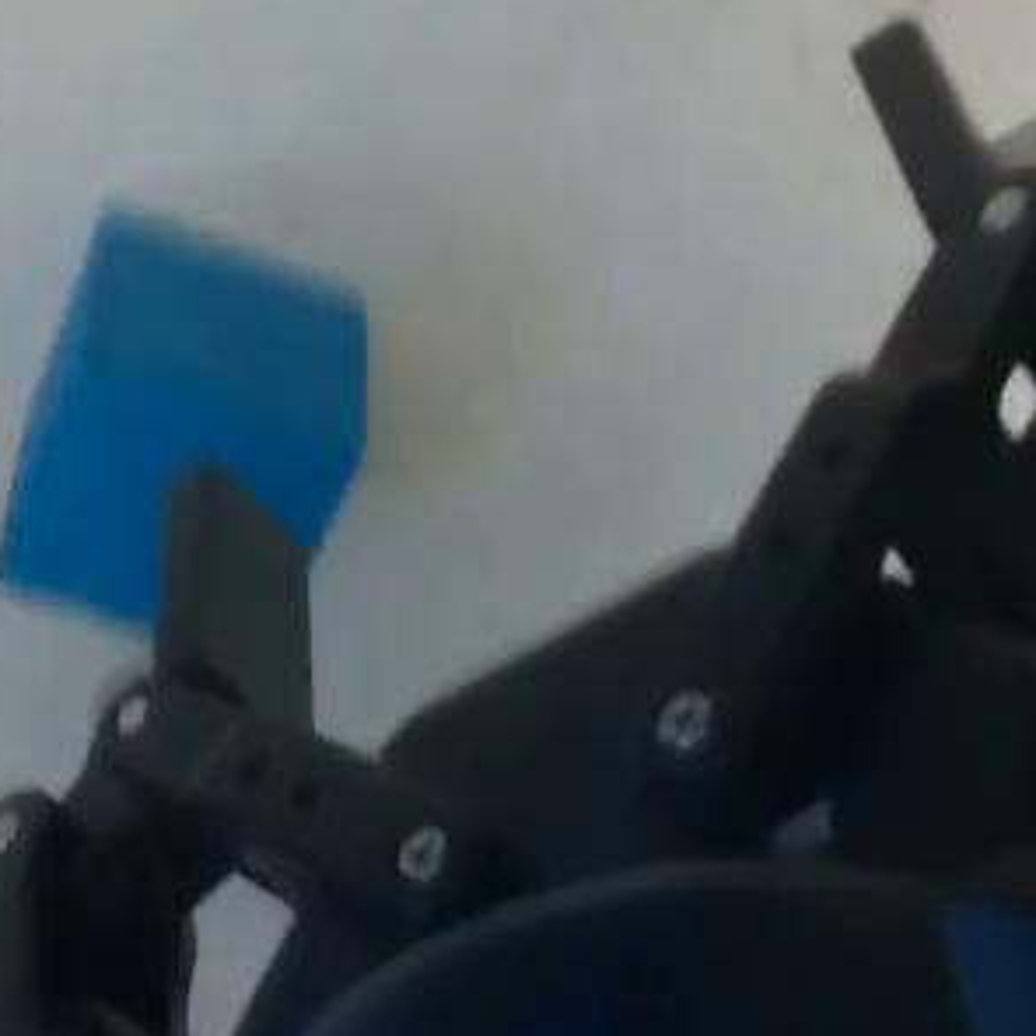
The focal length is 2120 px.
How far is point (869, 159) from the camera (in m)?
0.364
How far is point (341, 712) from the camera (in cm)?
43.9
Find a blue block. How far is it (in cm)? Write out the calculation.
Location: (187, 414)
Edge pixels: (129, 620), (258, 257)
Apparent span = sqrt((258 - 129)^2 + (620 - 257)^2) = 385 px
Real span ≈ 6.8 cm
Distance = focal length * real span / apparent span = 2120 * 6.8 / 385 = 37.4 cm
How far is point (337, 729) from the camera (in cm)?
44.1
